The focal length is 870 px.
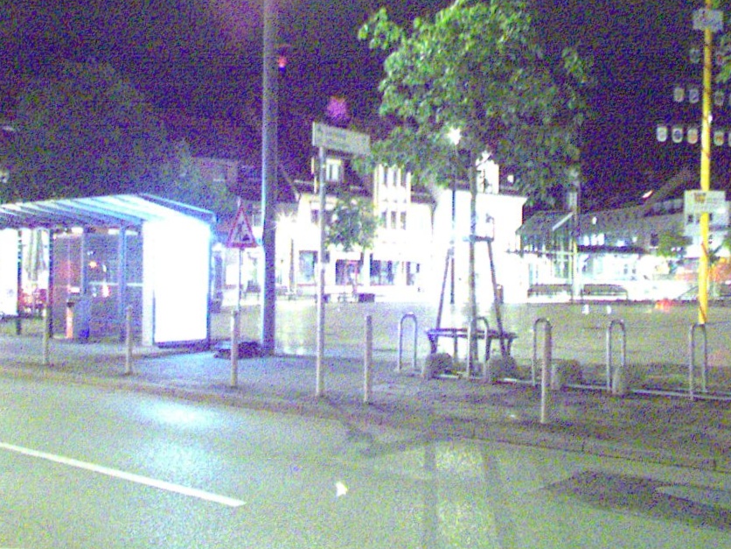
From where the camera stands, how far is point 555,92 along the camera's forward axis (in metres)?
11.2

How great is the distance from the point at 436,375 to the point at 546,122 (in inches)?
139

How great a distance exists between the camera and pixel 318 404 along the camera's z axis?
9260 millimetres

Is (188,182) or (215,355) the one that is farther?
(188,182)

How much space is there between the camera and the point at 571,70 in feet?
39.4

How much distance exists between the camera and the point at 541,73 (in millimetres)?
12143

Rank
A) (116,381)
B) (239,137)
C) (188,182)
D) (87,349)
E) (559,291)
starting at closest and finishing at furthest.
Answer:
(116,381), (87,349), (188,182), (559,291), (239,137)

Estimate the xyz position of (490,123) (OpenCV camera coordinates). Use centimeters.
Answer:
(172, -205, 1238)

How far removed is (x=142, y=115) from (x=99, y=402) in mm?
25755

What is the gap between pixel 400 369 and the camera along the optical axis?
1162 centimetres

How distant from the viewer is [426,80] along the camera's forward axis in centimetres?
1168

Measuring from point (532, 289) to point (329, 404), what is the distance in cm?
4010

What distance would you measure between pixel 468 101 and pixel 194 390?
6.18 metres

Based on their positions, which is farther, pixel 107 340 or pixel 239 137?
pixel 239 137

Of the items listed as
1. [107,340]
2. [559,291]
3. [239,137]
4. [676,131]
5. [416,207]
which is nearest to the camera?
[107,340]

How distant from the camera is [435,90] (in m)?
12.4

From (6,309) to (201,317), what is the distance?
8.14 m

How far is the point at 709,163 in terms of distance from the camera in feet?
78.7

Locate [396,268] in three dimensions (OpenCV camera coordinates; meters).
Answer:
(2.14, -0.45, 63.49)

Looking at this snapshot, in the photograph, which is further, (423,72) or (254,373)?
(254,373)

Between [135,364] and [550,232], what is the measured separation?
124 feet

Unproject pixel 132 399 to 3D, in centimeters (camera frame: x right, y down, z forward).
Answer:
(-273, 142, 1002)

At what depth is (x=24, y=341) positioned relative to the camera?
17361 mm
